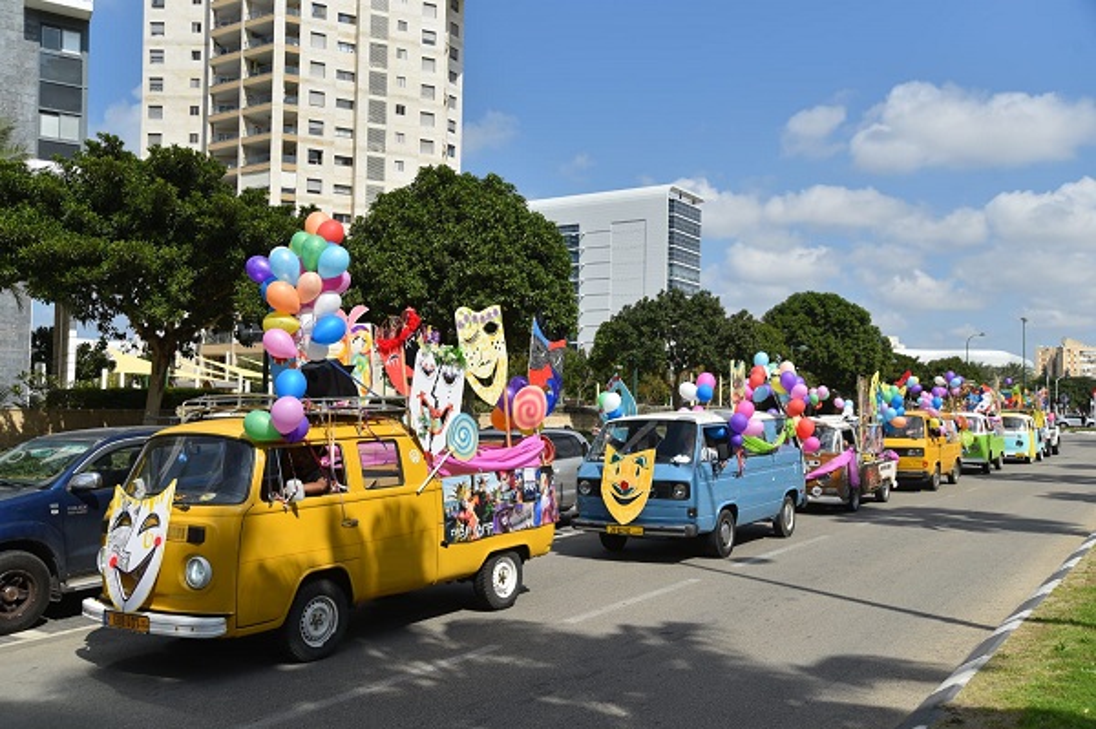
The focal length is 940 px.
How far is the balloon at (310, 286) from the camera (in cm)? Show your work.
Endpoints: (309, 271), (309, 304)
Real size ≈ 29.9 cm
Size in the image = 304 - 271 = 33 px
Distance from the camera = focal length · real size / size in the image = 940 · 29.9 / 33 = 851.7 cm
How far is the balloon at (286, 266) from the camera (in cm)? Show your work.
Endpoints: (285, 246), (285, 282)
Real size ≈ 33.2 cm
Size in the image = 282 - 246 = 36 px
Distance from the camera = focal length · real size / size in the image = 940 · 33.2 / 36 = 866.9 cm
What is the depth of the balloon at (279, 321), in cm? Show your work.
Endpoints: (263, 320), (300, 325)
Real size ≈ 34.5 cm
Size in the image = √((300 - 263)² + (325 - 320)²) = 37 px
Distance from the camera = focal length · real size / size in the image = 940 · 34.5 / 37 = 876.5 cm
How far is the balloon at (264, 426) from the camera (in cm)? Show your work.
Endpoints: (245, 434), (280, 434)
Real size ≈ 26.8 cm
Size in the image = 280 - 245 = 35 px
Distance from the camera = focal length · real size / size in the image = 940 · 26.8 / 35 = 719.8 cm
